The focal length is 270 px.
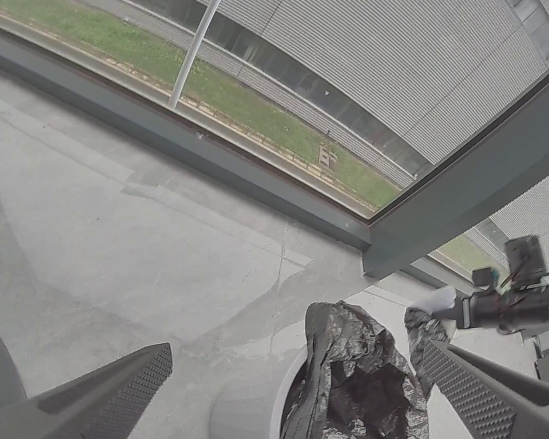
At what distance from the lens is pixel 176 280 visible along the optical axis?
46.3cm

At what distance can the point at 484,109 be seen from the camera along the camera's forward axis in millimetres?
485

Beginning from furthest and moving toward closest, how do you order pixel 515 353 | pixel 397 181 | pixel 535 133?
pixel 515 353
pixel 397 181
pixel 535 133

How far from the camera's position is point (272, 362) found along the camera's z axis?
46.7 centimetres

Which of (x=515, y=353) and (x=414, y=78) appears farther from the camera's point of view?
(x=515, y=353)

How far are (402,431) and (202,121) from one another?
69.6 cm

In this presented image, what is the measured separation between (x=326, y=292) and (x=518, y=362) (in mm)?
1406

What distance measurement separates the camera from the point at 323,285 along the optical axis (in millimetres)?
634

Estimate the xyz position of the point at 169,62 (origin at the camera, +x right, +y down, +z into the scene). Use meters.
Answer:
(-0.232, -0.338, 0.514)

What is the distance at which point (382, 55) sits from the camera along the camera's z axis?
0.453 metres

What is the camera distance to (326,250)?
0.707 metres

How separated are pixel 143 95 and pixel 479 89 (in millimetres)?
767

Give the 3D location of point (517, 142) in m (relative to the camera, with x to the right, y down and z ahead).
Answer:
(0.522, -0.166, 0.433)

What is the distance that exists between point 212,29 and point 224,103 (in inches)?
6.52

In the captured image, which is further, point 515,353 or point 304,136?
point 515,353

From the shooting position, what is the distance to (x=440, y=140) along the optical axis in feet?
1.874

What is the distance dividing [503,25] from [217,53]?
0.587 meters

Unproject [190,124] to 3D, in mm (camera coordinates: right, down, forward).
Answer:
(-203, -226, 614)

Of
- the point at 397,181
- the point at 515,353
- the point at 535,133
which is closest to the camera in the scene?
the point at 535,133

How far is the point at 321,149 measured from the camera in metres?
0.643

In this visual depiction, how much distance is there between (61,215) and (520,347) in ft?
6.884

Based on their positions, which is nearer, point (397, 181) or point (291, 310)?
point (291, 310)

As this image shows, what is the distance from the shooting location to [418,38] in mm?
410
